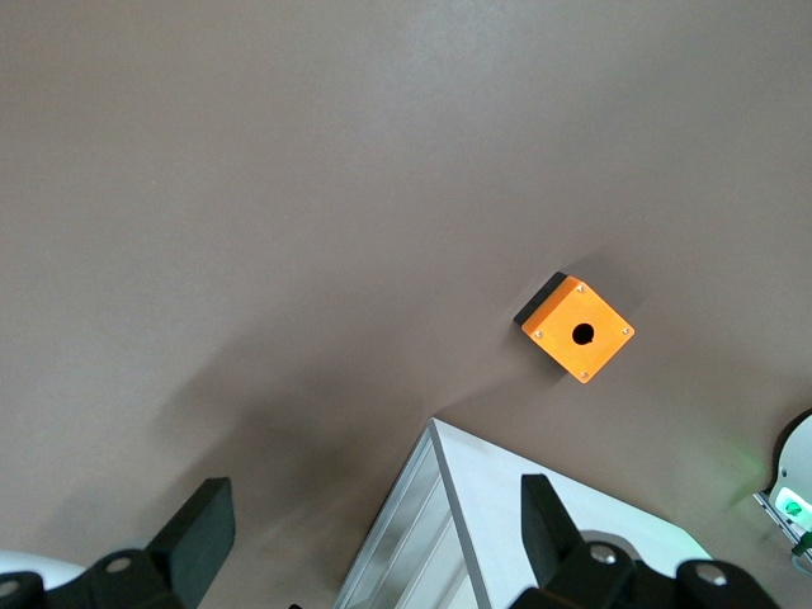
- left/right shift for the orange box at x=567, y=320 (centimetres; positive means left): -16.3
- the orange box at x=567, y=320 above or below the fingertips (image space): above
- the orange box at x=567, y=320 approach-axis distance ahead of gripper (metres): 0.301
